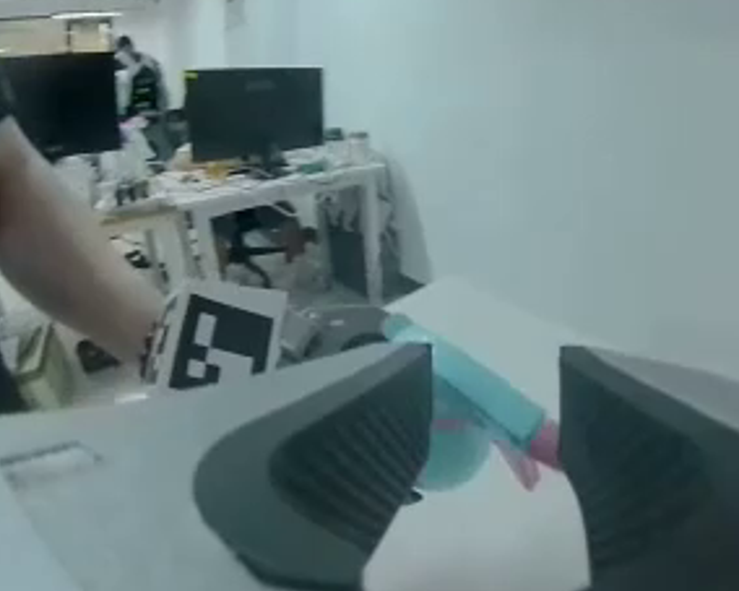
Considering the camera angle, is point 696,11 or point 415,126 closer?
point 696,11

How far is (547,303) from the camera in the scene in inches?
56.73

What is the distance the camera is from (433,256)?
6.066 ft

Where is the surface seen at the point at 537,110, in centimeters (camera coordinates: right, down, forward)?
(54.5, -59.6, 111.8)

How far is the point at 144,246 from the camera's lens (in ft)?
7.892

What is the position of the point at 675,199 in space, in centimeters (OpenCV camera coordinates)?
(86.8, -22.2, 88.9)

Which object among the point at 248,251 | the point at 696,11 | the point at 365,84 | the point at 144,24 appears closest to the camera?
the point at 696,11

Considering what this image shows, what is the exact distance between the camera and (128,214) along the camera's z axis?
1244mm

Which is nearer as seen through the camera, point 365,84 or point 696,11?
point 696,11

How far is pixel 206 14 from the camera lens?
10.589 ft

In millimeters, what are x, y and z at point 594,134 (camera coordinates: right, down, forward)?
(683, -467, 998)

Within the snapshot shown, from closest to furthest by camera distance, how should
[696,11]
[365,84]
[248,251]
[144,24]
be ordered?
[696,11]
[365,84]
[248,251]
[144,24]

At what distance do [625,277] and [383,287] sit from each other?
1.212m

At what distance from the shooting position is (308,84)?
1.544 metres

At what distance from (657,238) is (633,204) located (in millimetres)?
131

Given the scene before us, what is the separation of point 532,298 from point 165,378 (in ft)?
4.832

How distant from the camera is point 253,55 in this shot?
7.581 feet

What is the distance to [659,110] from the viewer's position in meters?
0.806

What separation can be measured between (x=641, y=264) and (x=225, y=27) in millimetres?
3179

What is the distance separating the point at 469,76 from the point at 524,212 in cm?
56.3

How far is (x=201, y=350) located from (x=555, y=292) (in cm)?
139.6

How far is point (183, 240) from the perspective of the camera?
63.36 inches
